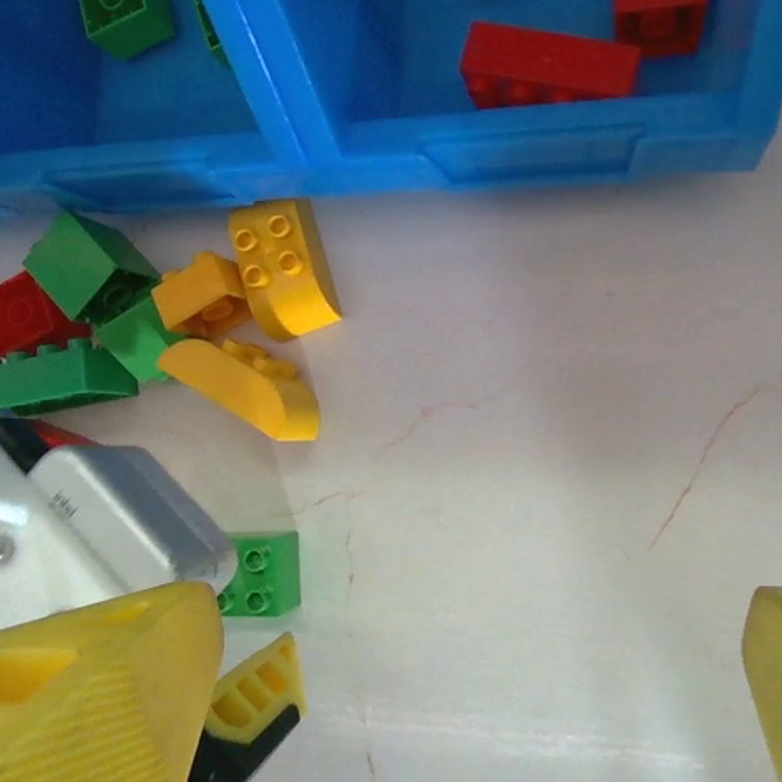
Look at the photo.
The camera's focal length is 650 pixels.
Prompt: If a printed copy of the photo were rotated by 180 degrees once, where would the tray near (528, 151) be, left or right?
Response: Left.

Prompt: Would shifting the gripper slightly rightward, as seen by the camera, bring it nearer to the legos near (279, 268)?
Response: No.

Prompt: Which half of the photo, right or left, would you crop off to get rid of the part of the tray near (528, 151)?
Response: Right.

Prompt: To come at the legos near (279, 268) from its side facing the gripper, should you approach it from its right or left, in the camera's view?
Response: Right.

